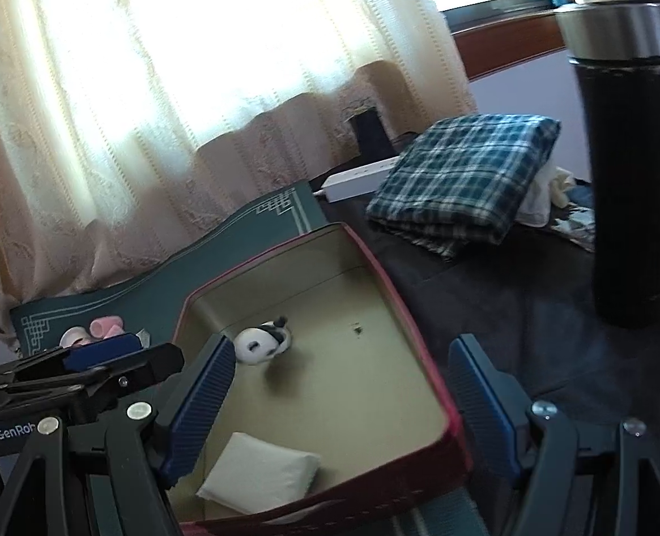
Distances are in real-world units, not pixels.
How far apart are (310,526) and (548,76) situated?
103.2 centimetres

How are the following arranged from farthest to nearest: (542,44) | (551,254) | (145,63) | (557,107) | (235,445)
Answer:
(557,107) > (542,44) > (145,63) > (551,254) > (235,445)

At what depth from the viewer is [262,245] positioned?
1.639ft

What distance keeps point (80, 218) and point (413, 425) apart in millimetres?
701

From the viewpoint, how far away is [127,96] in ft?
1.555

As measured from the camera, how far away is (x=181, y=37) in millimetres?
465

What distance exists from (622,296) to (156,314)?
1.802 ft

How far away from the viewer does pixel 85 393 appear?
0.353ft

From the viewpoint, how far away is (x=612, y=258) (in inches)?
6.09

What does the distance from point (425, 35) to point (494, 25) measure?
0.350 m

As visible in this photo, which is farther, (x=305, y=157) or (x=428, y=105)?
(x=305, y=157)

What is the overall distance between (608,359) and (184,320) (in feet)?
1.104

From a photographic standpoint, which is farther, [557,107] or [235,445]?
[557,107]

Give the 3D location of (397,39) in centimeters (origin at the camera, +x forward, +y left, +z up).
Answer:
(48.1, -11.2, 38.0)

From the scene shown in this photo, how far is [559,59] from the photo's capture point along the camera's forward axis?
2.188 ft

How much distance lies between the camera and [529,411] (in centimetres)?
6.8

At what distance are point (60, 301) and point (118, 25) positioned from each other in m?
0.599

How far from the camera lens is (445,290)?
274mm

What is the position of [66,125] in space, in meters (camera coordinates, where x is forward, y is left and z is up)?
(0.464, 0.494, 0.254)

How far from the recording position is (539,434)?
6.3cm

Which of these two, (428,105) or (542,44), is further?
(542,44)

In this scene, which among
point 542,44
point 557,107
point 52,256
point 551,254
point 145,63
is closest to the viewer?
point 551,254

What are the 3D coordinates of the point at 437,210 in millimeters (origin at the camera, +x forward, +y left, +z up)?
(288, -93, 49)
